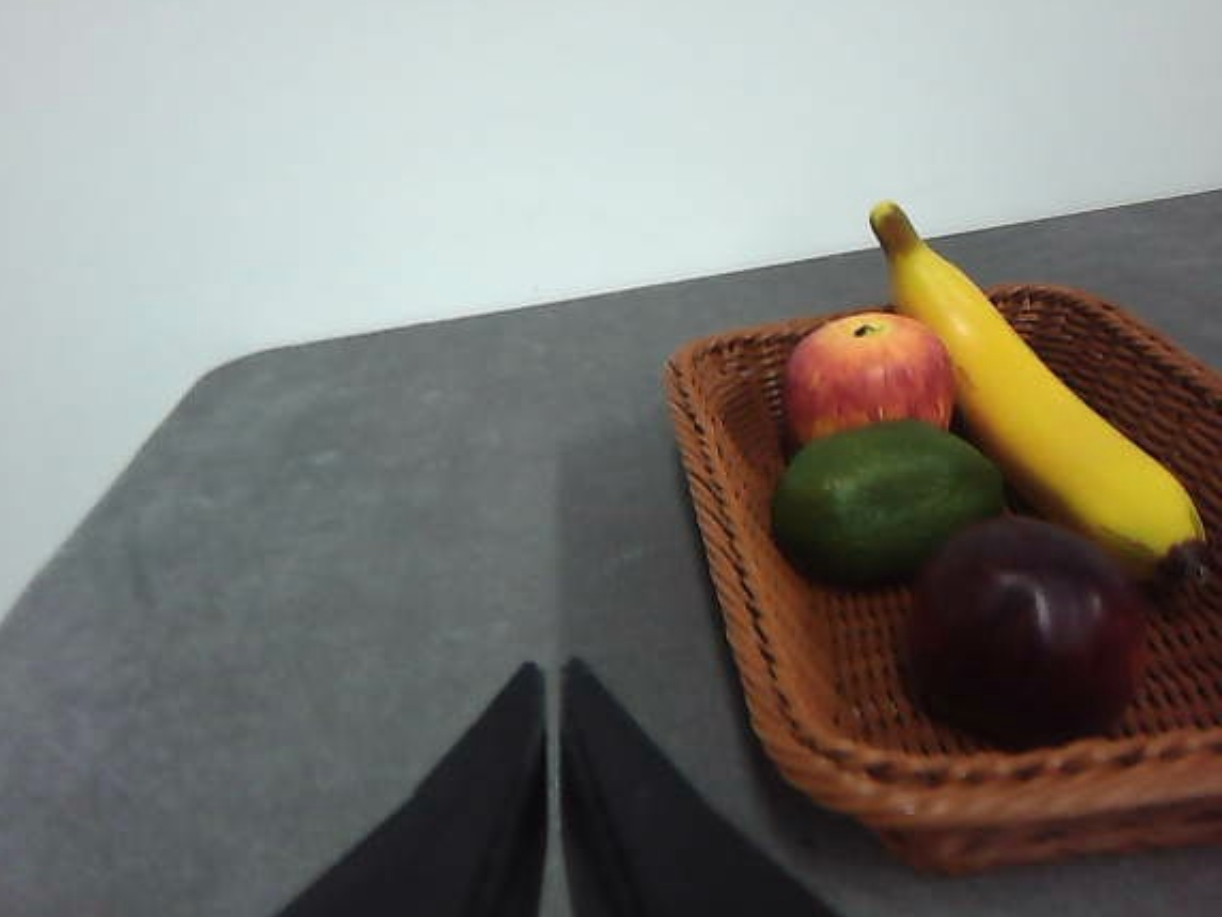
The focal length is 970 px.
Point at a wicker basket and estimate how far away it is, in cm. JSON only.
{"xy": [958, 806], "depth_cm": 21.2}
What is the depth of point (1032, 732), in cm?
25.9
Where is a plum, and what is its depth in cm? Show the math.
Position in the image: (1024, 631)
Endpoints: (984, 735), (1071, 533)
Apparent size = sqrt((1071 - 984)^2 + (735 - 533)^2) = 220 px
Actual size: about 6.1 cm
Depth = focal length * actual size / apparent size = 970 * 6.1 / 220 = 26.9 cm
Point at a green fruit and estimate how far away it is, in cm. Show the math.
Position in the image: (872, 496)
Endpoints: (791, 557), (958, 439)
Apparent size = sqrt((958 - 791)^2 + (557 - 439)^2) = 204 px
Actual size: about 7.1 cm
Depth = focal length * actual size / apparent size = 970 * 7.1 / 204 = 33.8 cm
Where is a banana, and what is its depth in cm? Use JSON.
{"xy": [1067, 460], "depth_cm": 34.6}
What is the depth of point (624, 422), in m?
0.537
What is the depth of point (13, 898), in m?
0.305
